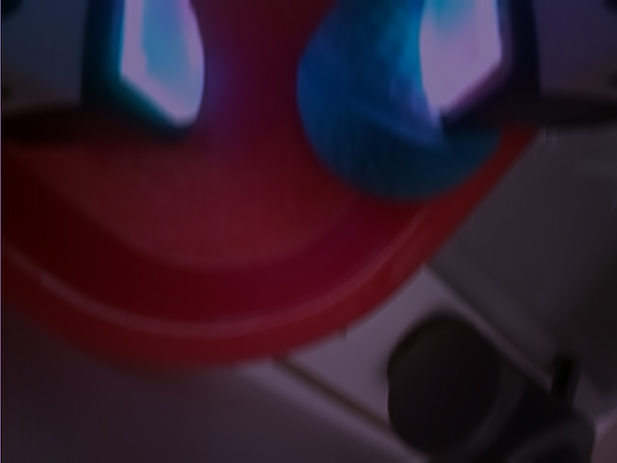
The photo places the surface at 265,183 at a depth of 8.0 centimetres.
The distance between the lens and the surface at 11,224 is 6.0 centimetres.
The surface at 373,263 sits 7.4 centimetres from the camera.
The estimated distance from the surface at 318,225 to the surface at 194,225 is 3.2 centimetres.
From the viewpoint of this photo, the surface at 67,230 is 6.9 centimetres away.
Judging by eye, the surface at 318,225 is 8.5 centimetres from the camera.
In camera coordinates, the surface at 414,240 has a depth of 7.4 centimetres.
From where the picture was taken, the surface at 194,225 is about 7.9 centimetres away.
